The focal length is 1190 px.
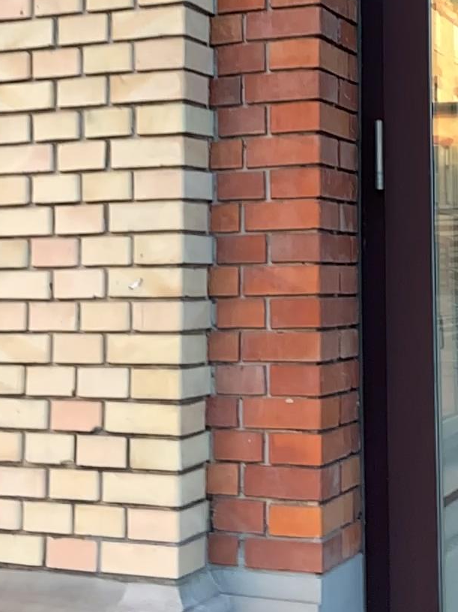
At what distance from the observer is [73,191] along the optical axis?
2.63 m

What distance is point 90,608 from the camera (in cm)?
257

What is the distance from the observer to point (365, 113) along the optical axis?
8.64ft

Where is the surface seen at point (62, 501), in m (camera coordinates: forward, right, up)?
(2.65, -0.35, -0.41)

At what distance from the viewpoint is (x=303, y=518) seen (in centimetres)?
258

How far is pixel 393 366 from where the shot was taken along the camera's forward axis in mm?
2670

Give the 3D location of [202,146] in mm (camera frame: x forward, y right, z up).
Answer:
(2525, -57, 336)

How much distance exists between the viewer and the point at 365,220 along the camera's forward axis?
2635 mm

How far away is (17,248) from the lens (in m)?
2.70

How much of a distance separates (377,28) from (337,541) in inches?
44.0

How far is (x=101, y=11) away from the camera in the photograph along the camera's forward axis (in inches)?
102

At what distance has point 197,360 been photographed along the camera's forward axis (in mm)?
2535

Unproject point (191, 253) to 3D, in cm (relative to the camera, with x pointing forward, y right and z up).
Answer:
(252, -8, 11)
